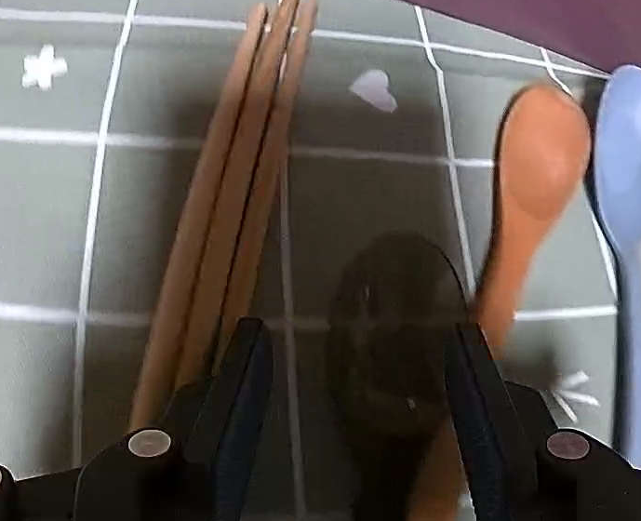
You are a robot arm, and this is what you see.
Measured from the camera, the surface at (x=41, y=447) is 11.4 centimetres away.
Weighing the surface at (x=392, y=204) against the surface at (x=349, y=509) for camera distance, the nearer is the surface at (x=349, y=509).
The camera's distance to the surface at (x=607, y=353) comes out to 15.0 centimetres.
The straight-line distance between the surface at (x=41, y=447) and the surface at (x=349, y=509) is 7.0 centimetres.
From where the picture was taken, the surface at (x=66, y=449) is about 11.5 centimetres away.
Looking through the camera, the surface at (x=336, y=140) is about 15.8 centimetres away.
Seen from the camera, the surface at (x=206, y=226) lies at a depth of 13.9 centimetres.
